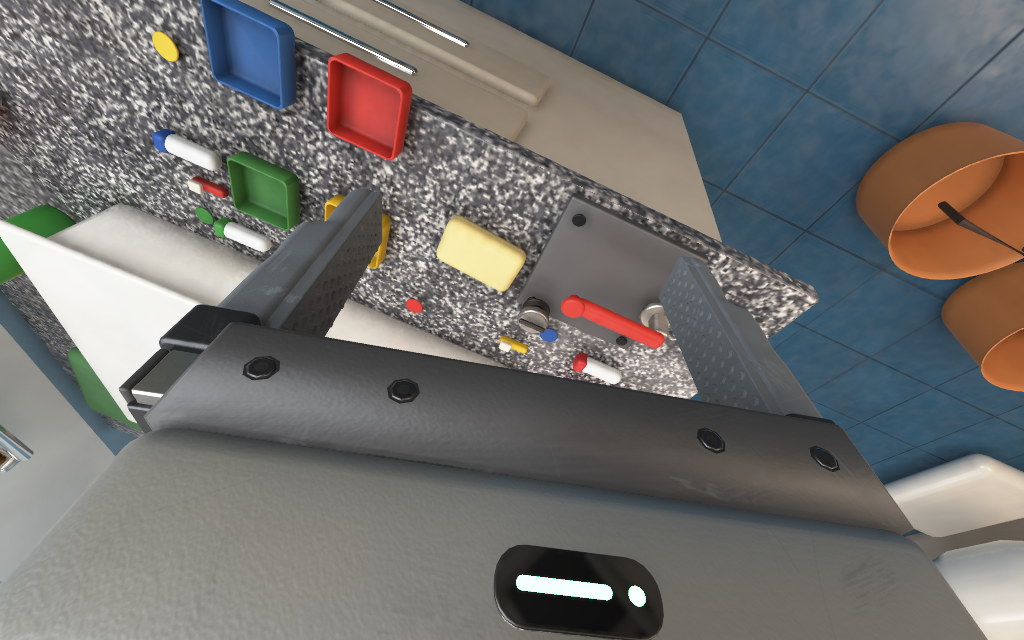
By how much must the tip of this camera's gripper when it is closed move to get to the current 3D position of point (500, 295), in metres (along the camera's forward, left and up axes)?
(0.434, 0.024, 0.009)

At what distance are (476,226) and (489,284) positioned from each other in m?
0.08

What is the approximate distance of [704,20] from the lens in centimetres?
98.0

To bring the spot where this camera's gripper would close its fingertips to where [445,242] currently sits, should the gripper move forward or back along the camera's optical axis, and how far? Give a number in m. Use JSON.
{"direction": "forward", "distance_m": 0.356}

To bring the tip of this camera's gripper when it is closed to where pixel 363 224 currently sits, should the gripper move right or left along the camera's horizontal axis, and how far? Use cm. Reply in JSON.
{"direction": "left", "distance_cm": 5.3}

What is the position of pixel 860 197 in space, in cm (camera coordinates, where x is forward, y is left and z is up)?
(113.4, -100.1, 35.2)

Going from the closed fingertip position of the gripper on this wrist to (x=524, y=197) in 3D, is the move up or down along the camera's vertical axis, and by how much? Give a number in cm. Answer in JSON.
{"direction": "up", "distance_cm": 11.9}

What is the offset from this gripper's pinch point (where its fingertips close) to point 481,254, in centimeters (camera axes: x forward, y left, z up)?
(35.5, 4.6, 5.6)

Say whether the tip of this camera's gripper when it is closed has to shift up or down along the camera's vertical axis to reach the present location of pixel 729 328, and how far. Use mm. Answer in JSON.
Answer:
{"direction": "down", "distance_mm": 30}

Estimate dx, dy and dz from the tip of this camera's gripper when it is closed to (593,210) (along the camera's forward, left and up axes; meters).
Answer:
(0.299, -0.086, 0.097)

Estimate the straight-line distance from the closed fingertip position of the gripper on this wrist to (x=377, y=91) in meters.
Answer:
0.38

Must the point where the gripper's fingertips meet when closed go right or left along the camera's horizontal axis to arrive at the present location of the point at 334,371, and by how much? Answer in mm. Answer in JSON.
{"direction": "left", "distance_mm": 34}

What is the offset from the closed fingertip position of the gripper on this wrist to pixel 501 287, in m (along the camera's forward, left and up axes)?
(0.384, 0.021, 0.017)

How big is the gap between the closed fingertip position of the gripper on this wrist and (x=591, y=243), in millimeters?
346

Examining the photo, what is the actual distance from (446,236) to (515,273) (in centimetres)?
10.0

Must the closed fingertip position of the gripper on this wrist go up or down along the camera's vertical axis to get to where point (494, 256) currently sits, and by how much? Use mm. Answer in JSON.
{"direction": "up", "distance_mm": 54}

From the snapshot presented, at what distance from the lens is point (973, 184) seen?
1.08m

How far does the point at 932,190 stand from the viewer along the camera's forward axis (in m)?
1.11

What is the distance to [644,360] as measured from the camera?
607mm

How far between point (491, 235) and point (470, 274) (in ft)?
0.21
